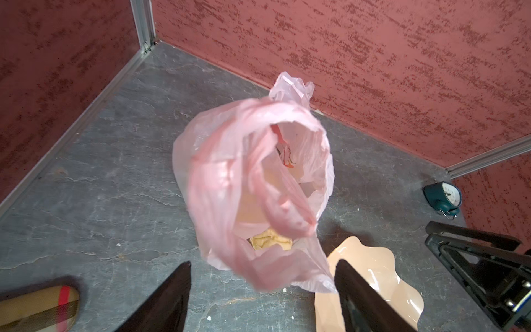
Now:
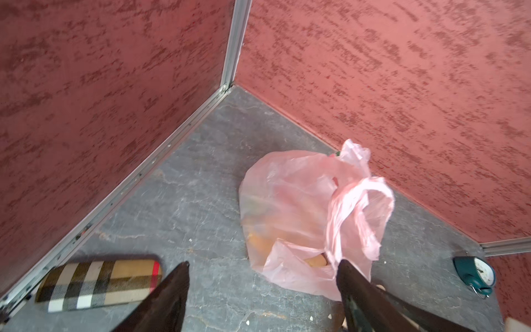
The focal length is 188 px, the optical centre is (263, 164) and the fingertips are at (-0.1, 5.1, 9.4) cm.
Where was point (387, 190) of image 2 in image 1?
[308, 121]
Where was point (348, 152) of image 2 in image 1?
[288, 91]
